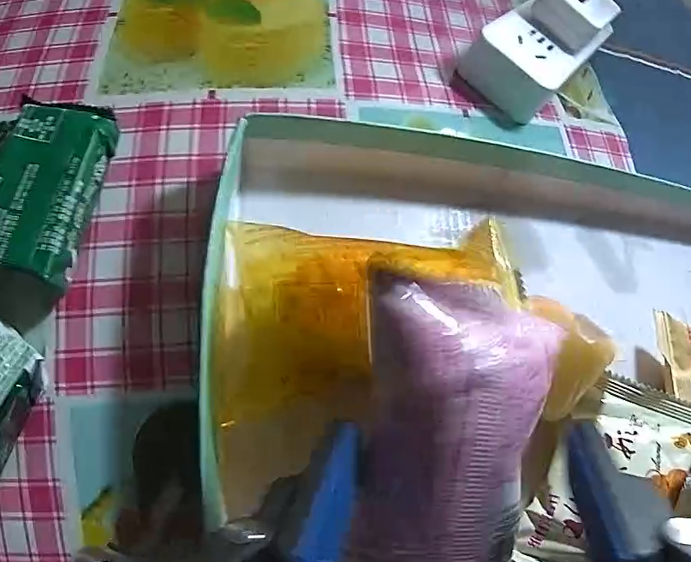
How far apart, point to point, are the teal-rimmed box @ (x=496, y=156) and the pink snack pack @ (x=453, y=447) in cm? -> approximately 14.1 cm
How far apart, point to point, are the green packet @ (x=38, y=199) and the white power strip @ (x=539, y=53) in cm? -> approximately 23.7 cm
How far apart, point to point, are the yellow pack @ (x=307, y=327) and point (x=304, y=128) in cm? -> approximately 8.2 cm
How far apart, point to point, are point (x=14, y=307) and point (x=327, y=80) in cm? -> approximately 16.9 cm
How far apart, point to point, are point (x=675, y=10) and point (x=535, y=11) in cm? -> approximately 25.9 cm
